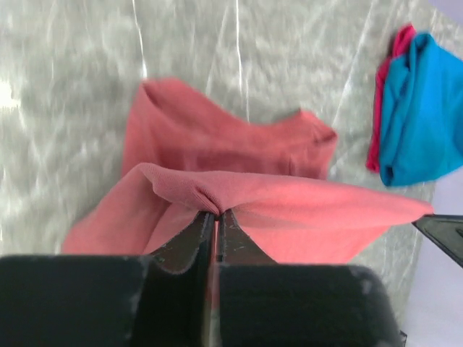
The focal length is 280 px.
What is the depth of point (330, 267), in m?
0.03
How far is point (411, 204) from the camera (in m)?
0.26
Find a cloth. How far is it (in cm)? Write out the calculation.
Position in the image: (422, 139)
Endpoints: (421, 34), (421, 181)
Size in the image = 181 - 34 = 147 px
Real size ≈ 21.6 cm
Distance from the camera = focal length · real size / size in the image = 280 · 21.6 / 147 = 41.1 cm
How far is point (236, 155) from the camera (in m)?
0.29
